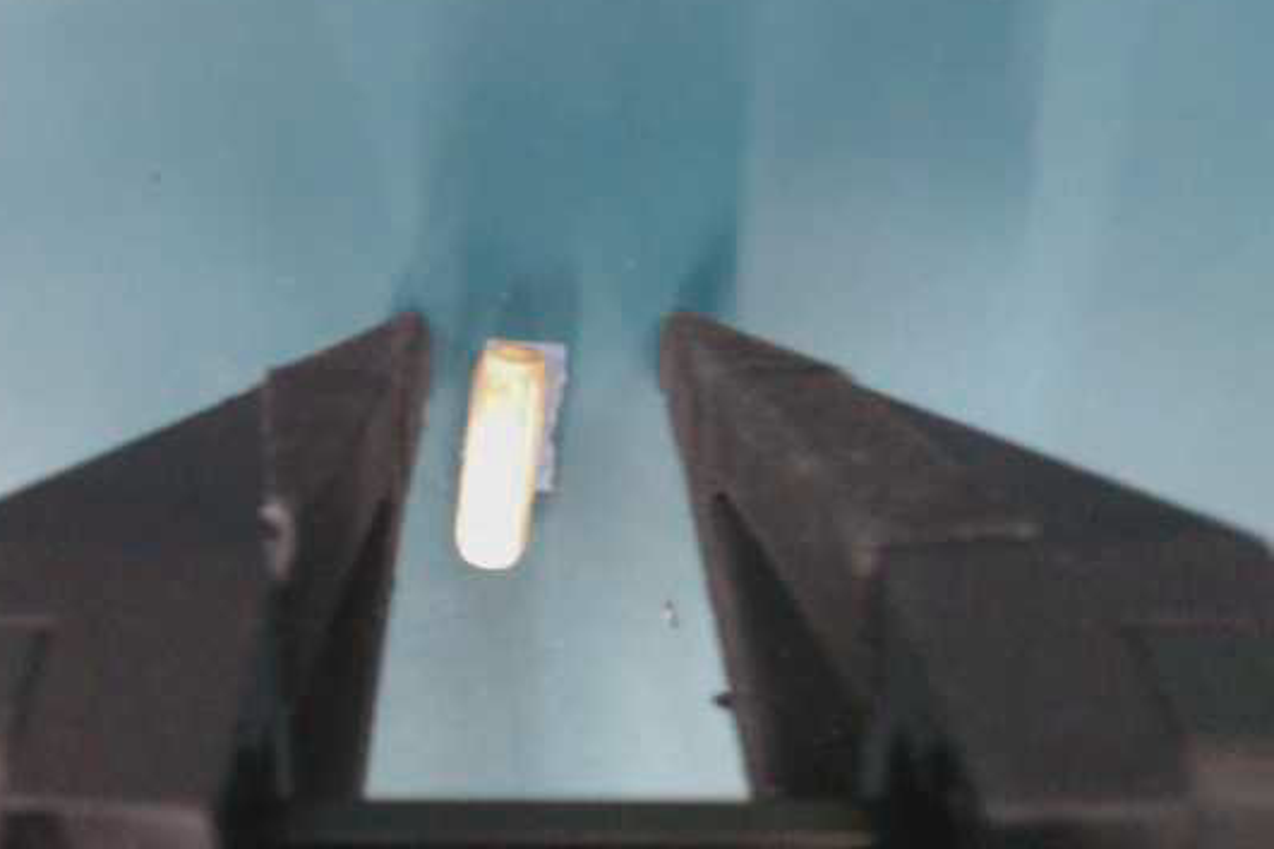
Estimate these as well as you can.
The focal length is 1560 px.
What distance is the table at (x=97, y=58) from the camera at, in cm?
15.9

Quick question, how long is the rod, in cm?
2.6

